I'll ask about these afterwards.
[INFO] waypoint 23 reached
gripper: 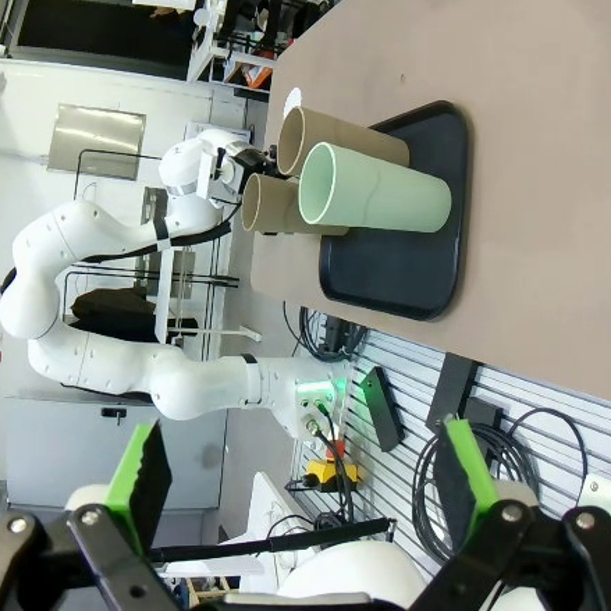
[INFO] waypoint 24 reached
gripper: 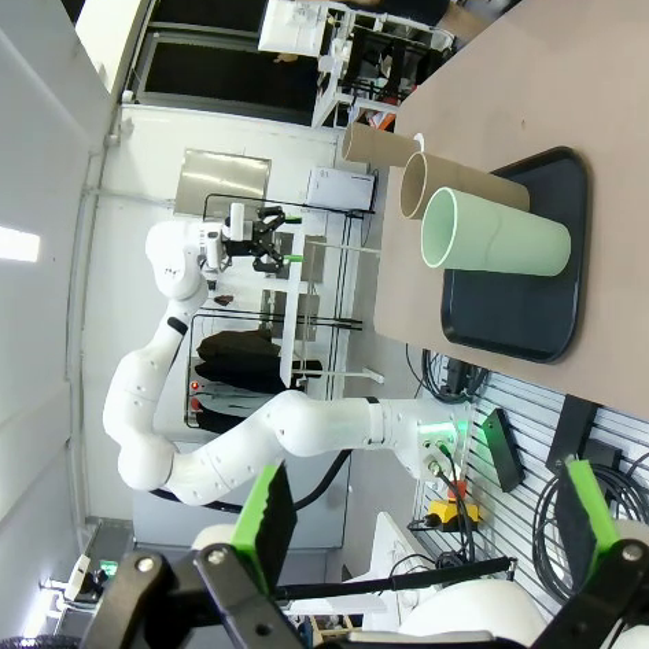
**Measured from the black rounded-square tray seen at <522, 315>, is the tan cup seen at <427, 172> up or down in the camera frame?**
Up.

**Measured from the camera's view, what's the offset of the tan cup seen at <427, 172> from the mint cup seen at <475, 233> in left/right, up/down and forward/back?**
4cm to the left, 9cm up, 7cm forward.

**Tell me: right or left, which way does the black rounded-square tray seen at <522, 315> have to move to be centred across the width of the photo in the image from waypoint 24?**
Left.

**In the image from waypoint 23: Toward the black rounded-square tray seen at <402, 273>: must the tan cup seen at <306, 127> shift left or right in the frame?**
Right.

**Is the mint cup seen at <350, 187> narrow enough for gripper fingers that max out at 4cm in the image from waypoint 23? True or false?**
False.

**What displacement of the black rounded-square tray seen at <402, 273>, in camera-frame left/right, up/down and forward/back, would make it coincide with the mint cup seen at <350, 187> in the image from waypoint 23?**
9cm to the left, 8cm up, 15cm back.

